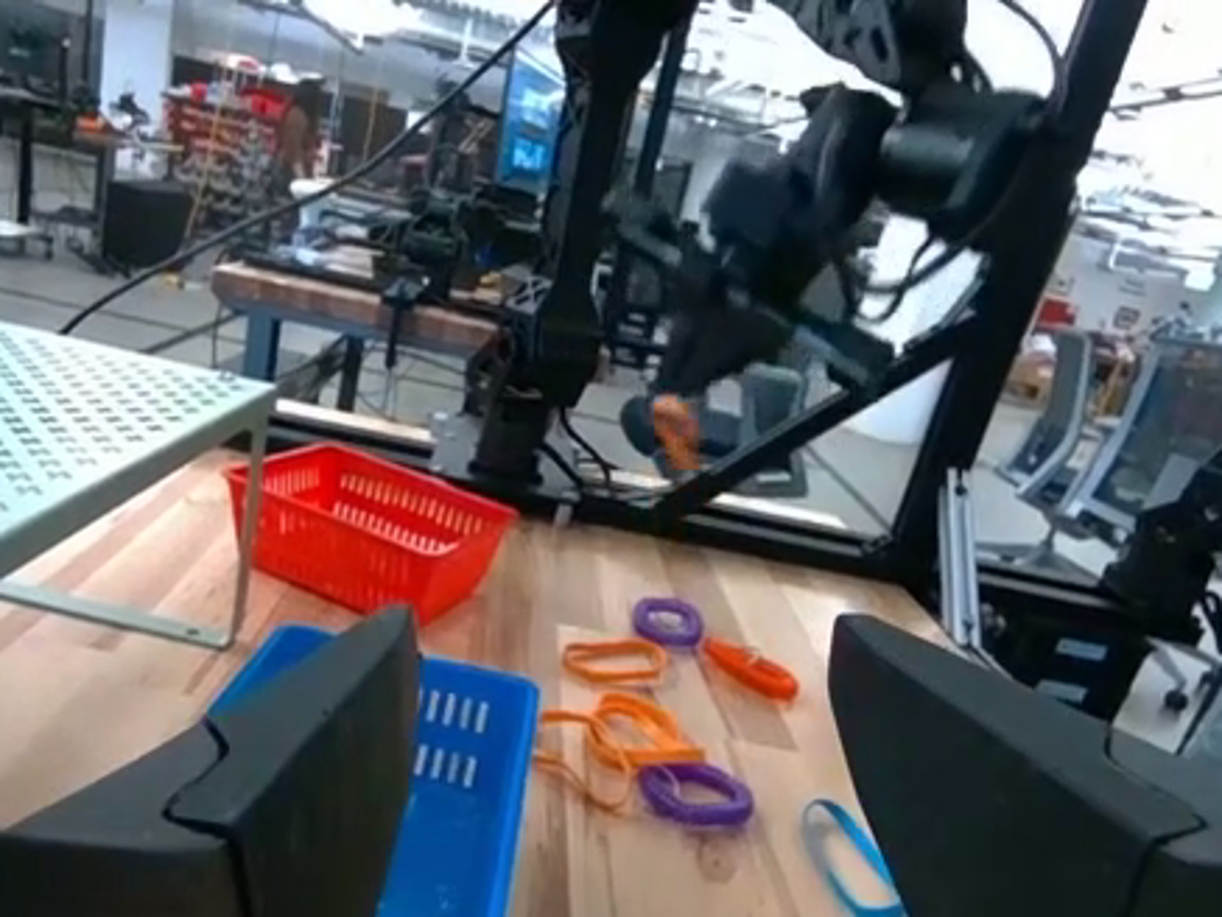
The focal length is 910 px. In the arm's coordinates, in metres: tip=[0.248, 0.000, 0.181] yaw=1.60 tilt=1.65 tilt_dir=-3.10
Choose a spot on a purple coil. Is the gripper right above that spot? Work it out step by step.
Purple coil: pixel (725, 812)
Going straight down, the gripper lands: below the image
Offset right in the image ~ 0.115 m
Offset up in the image ~ 0.267 m
Image right, in the arm's axes = (cos(yaw), sin(yaw)) = (cos(1.60), sin(1.60)) = (-0.029, 1.000)
Image up, in the arm's axes = (-sin(yaw), cos(yaw)) = (-1.000, -0.029)
Move = offset right * image right + offset up * image up = 0.115 * (-0.029, 1.000) + 0.267 * (-1.000, -0.029) = (-0.270, 0.107) m
Goal = tip + move = (0.248, 0.000) + (-0.270, 0.107) = (-0.022, 0.107) m
Distance to move = sqrt((-0.270)**2 + 0.107**2) = 0.290 m
Lined up (within 0.02 m)? 0.290 >= 0.02, so no
